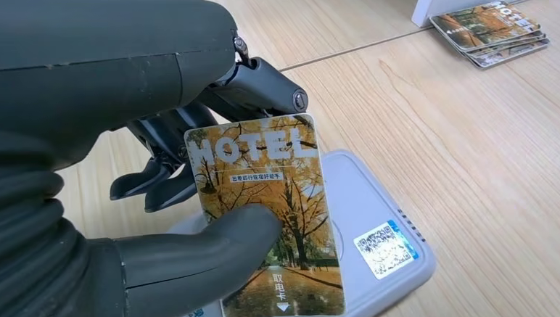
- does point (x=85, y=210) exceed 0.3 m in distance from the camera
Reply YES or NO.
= NO
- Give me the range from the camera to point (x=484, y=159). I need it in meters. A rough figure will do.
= 0.22
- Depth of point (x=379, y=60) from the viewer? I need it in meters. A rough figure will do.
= 0.28
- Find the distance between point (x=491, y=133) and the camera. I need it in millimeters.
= 236
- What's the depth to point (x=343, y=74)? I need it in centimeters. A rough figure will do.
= 27
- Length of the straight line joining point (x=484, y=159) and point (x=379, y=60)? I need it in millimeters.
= 120
